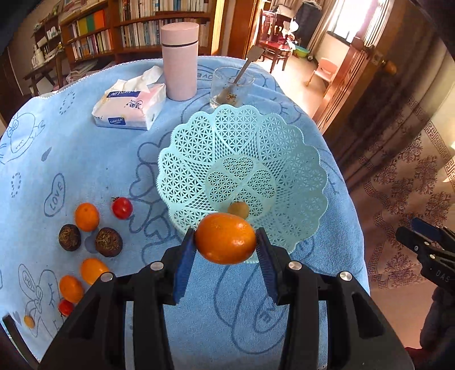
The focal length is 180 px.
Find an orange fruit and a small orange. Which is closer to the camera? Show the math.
Orange fruit: pixel (225, 238), depth ≈ 10.3 cm
Small orange: pixel (92, 267), depth ≈ 14.9 cm
Comparison: 10.3 < 14.9
Answer: orange fruit
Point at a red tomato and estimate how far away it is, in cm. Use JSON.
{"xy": [122, 207], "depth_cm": 19.5}
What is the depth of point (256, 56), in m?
0.26
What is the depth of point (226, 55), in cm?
102.7
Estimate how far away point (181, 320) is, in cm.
16.3
